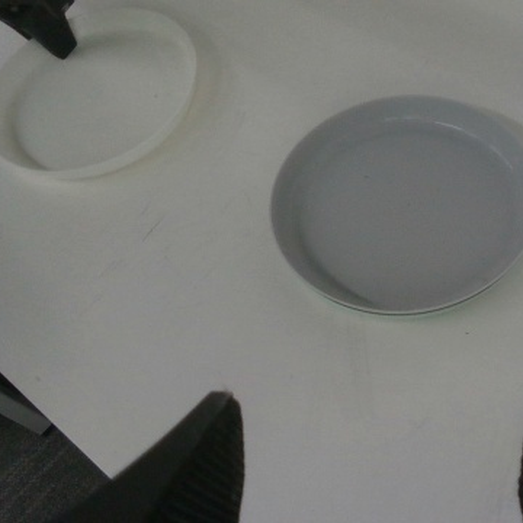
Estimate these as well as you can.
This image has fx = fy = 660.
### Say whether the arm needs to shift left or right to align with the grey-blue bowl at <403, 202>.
Right.

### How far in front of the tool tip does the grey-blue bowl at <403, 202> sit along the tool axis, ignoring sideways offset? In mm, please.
355 millimeters.

